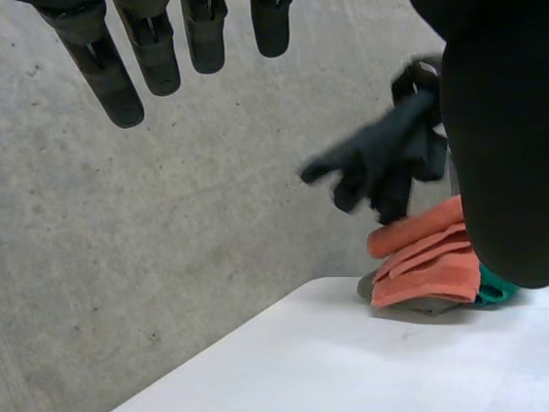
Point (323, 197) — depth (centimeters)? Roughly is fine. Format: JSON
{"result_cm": 109}
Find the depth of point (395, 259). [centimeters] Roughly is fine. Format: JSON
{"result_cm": 66}
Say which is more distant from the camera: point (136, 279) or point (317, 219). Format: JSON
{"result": "point (317, 219)"}
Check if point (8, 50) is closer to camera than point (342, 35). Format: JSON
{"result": true}
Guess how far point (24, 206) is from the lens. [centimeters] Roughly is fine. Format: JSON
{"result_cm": 63}
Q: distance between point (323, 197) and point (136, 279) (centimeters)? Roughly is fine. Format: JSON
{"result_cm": 55}
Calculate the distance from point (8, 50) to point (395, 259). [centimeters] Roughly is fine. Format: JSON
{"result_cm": 70}
